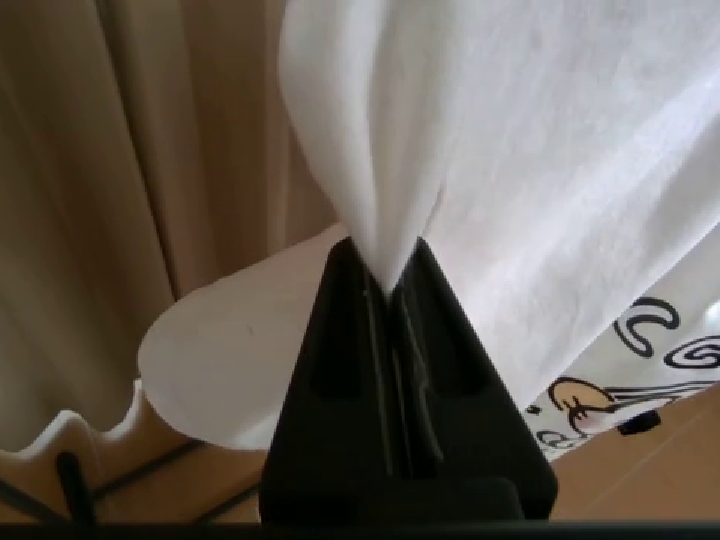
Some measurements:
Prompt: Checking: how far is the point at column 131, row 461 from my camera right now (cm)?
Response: It's roughly 107.1 cm from the lens.

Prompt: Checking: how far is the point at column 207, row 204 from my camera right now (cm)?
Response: It's roughly 78.0 cm from the lens.

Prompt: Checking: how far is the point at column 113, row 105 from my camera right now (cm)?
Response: It's roughly 57.3 cm from the lens.

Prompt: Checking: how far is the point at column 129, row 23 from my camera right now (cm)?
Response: It's roughly 50.9 cm from the lens.

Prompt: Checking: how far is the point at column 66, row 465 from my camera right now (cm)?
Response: It's roughly 102.9 cm from the lens.

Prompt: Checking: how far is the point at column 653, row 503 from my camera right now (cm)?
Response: It's roughly 119.5 cm from the lens.

